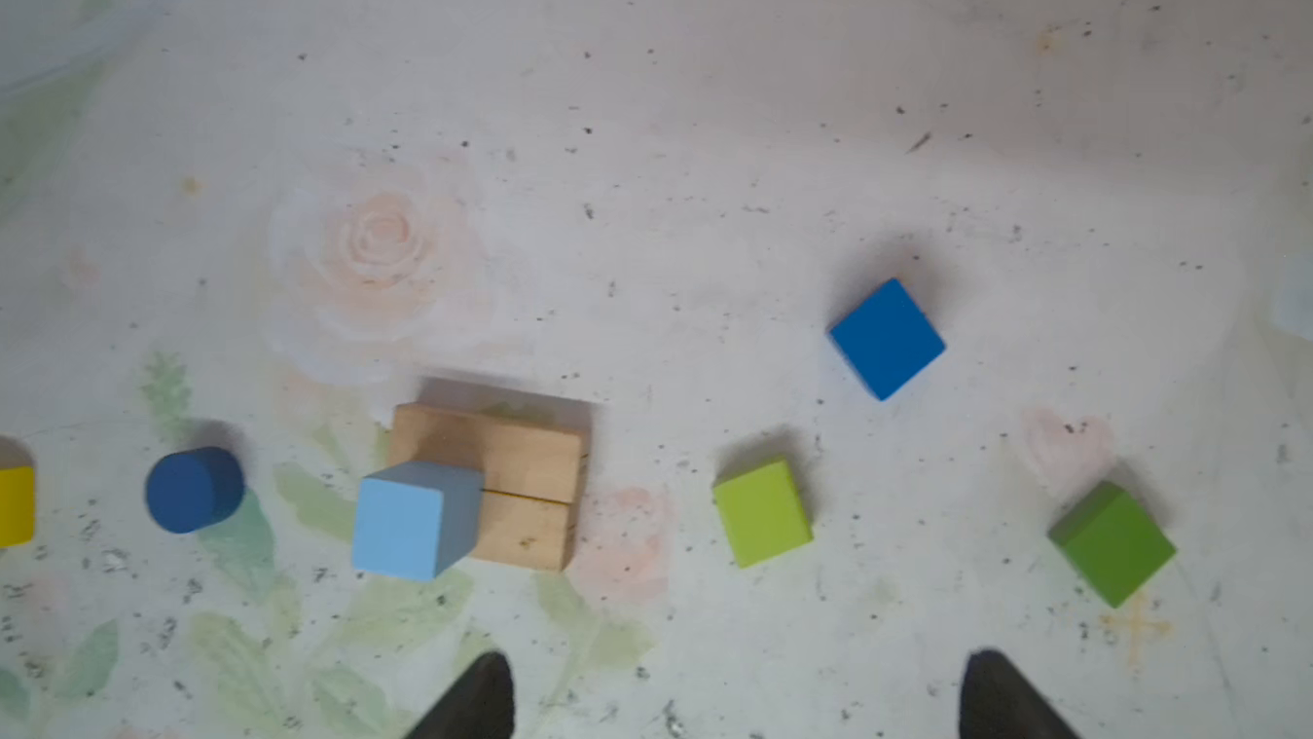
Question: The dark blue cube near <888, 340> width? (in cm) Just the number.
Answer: 2.9

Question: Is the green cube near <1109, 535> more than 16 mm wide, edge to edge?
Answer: yes

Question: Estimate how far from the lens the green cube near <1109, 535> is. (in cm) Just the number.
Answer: 23.5

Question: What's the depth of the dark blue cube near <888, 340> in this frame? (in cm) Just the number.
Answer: 22.6

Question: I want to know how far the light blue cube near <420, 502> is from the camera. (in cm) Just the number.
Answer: 22.1

